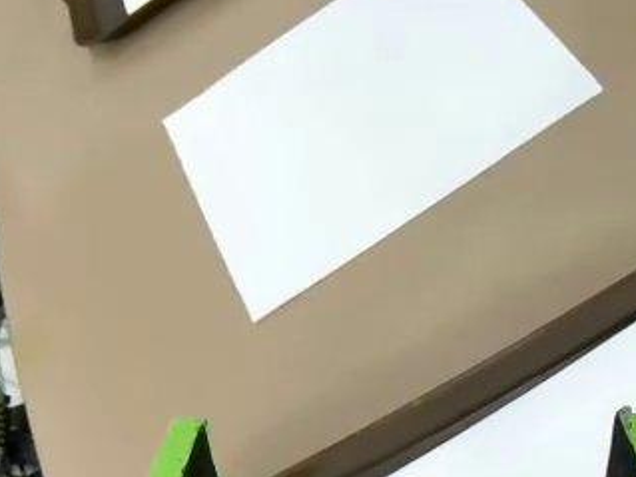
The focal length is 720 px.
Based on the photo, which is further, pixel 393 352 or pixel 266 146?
pixel 266 146

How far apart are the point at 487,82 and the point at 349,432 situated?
0.856 ft

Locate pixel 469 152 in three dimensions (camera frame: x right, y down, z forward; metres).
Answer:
(0.104, -0.059, 0.485)

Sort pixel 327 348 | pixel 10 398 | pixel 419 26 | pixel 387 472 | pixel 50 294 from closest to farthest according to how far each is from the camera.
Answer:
pixel 387 472
pixel 327 348
pixel 419 26
pixel 50 294
pixel 10 398

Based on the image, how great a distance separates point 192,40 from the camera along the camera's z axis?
24.94 inches

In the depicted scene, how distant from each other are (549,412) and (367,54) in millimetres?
302

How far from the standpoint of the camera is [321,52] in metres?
0.567

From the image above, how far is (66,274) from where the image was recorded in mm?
601

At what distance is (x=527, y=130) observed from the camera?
1.548 feet

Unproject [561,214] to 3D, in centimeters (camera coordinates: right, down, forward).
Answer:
(15.5, -1.5, 44.3)

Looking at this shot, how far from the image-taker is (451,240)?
1.538 feet

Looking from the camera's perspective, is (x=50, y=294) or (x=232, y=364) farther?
(x=50, y=294)

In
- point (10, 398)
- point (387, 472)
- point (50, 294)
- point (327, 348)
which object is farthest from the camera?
point (10, 398)

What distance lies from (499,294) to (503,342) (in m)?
0.031

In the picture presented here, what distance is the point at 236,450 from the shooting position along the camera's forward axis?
0.482 metres

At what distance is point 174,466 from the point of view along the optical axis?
12.1 cm

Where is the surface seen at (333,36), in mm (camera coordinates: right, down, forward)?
(11, -163, 568)

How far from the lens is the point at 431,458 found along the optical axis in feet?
1.380

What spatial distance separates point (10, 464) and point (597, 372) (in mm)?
613

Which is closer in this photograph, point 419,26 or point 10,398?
point 419,26

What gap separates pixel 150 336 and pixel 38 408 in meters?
0.130

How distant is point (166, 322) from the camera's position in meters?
0.541

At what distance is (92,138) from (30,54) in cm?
17.9
